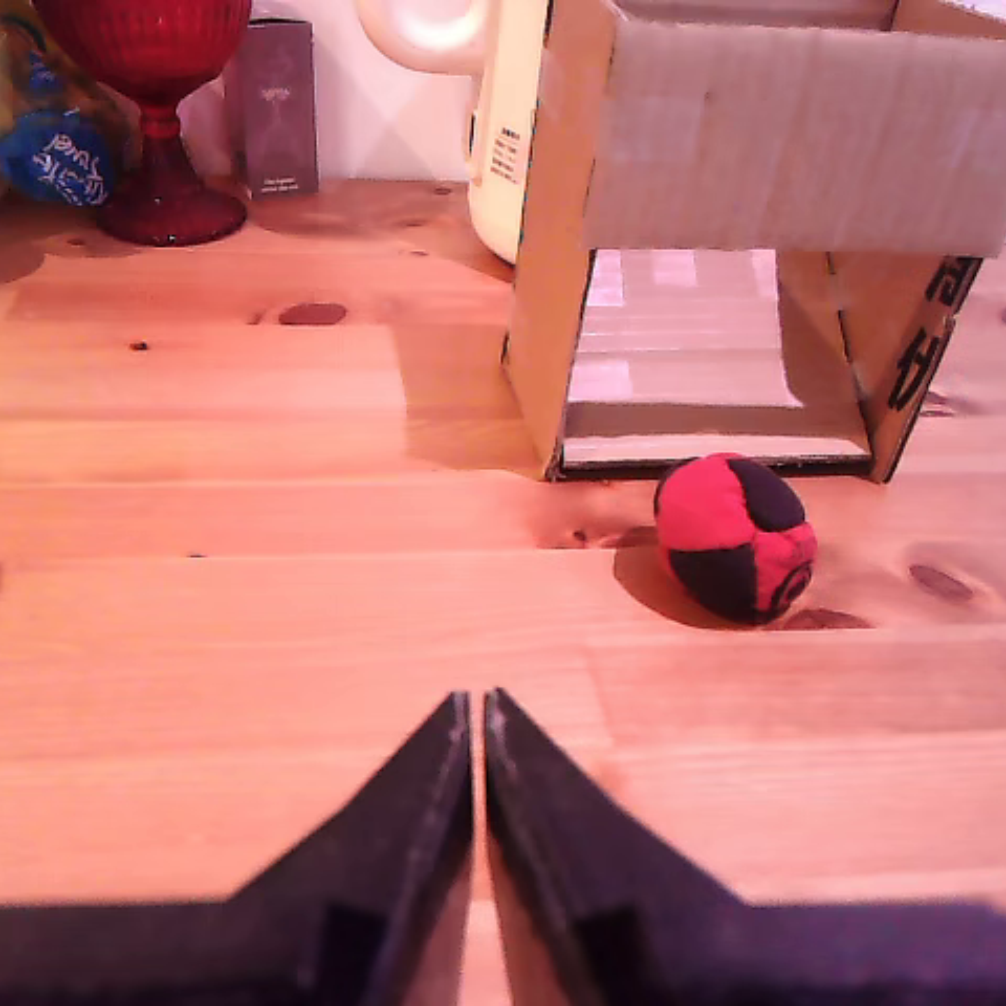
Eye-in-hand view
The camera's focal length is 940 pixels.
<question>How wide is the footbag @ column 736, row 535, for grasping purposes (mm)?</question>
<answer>61 millimetres</answer>
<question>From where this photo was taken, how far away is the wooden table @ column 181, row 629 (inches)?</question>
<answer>12.6 inches</answer>
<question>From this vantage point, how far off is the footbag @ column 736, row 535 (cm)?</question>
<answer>32.0 centimetres</answer>
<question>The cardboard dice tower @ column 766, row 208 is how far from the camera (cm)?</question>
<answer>33.0 centimetres</answer>
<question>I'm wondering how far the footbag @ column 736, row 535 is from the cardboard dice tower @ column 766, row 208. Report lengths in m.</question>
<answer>0.115 metres</answer>
